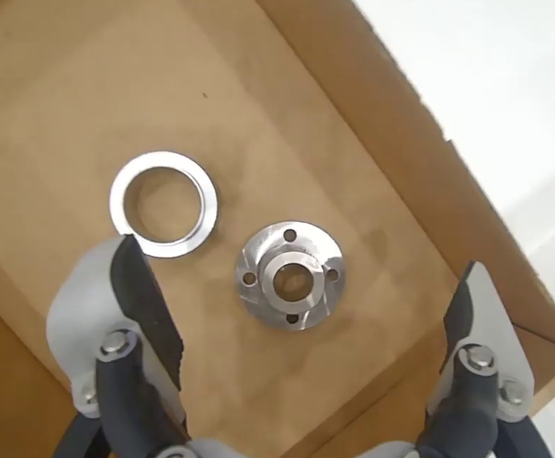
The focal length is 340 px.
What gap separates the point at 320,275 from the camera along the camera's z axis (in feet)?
0.595

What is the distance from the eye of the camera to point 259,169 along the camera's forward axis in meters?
0.186

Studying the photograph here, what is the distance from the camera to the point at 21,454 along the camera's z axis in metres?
0.137

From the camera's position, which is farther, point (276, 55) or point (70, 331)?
point (276, 55)

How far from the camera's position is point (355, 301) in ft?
0.630

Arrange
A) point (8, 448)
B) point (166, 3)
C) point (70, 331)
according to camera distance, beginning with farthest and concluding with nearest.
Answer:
point (166, 3)
point (8, 448)
point (70, 331)

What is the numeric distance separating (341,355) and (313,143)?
121mm

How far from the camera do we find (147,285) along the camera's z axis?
11.1 cm

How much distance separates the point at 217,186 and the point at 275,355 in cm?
10.0

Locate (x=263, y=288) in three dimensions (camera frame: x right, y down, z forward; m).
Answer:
(-0.007, 0.031, 0.180)

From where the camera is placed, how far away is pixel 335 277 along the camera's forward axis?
0.613ft

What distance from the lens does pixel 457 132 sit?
0.194 meters

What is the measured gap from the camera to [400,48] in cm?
19.0

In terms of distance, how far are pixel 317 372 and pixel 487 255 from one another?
11.0cm

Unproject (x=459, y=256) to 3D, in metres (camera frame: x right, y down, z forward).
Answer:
(0.094, 0.014, 0.172)

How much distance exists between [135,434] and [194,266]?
12.1 cm

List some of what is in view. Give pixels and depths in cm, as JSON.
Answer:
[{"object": "cardboard box", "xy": [11, 86], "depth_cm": 17.5}]

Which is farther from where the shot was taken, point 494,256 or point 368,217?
point 368,217
